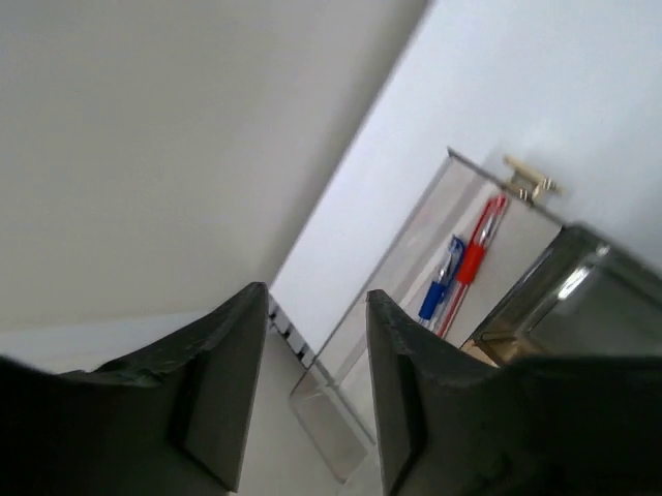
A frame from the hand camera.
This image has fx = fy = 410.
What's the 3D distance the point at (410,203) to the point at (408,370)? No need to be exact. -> About 27 cm.
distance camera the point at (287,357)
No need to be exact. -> About 44 cm.
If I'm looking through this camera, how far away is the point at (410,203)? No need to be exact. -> About 33 cm.
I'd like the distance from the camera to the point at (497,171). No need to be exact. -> About 28 cm.
